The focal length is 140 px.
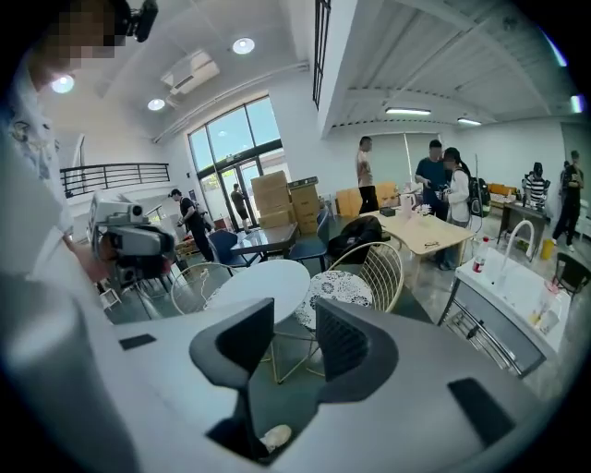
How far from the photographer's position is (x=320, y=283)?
2.576 feet

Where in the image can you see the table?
(264, 282)

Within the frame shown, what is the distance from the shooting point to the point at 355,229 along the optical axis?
126.4cm

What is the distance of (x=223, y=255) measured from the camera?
146.1cm

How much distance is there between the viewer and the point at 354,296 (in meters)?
0.647
